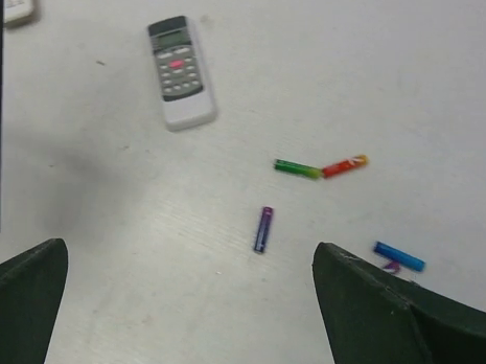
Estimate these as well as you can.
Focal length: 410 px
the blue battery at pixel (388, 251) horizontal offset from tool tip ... right: 17.0 cm
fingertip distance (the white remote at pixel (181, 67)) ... 32.3 cm
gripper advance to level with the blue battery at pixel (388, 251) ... 11.3 cm
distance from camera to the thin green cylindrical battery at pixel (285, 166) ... 39.4 cm
